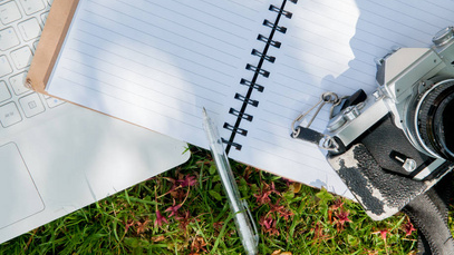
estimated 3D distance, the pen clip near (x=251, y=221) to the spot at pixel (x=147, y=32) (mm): 180
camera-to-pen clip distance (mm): 557
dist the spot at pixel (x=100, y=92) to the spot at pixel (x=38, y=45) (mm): 62
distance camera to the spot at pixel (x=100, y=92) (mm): 528
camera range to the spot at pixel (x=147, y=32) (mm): 530
